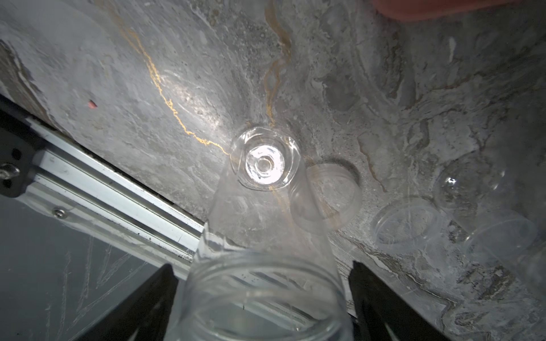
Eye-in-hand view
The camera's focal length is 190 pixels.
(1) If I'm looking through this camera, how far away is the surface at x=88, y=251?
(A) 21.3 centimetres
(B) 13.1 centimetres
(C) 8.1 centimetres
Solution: A
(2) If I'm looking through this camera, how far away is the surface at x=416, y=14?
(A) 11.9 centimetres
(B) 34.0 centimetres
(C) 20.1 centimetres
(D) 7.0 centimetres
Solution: A
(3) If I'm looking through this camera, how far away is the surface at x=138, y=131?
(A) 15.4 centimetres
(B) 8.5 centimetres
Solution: A
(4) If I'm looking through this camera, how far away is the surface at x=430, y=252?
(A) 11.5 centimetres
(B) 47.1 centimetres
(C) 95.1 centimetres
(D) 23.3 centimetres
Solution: D
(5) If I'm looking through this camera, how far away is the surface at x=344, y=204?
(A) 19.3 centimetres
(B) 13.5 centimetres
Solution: A
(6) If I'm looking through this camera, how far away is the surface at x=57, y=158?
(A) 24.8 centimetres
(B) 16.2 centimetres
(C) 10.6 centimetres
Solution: B
